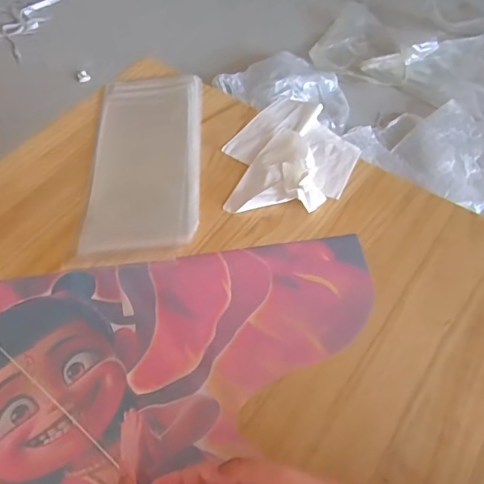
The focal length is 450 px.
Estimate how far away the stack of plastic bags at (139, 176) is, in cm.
67.2
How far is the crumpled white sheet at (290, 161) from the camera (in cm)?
66.3
